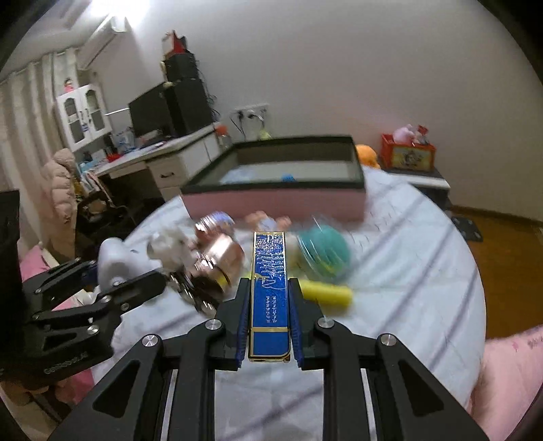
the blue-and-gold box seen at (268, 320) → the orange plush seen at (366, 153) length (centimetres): 111.4
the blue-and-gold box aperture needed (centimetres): 1.8
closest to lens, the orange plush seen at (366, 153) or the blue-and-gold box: blue-and-gold box
